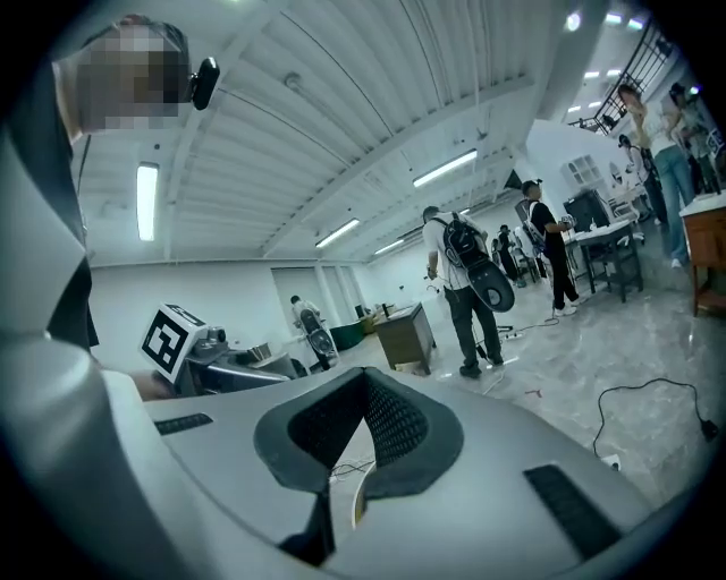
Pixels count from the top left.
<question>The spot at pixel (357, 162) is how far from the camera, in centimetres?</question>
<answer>Approximately 217.3 centimetres.</answer>
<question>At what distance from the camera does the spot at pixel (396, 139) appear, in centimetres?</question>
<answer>185.9 centimetres.</answer>
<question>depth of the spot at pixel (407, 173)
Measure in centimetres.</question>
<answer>285.6 centimetres, roughly.</answer>
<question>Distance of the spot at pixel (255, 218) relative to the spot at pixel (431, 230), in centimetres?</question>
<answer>That's roughly 273.4 centimetres.</answer>
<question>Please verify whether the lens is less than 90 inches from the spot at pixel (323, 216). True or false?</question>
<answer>false</answer>
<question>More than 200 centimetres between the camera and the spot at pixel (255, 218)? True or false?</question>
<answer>true</answer>
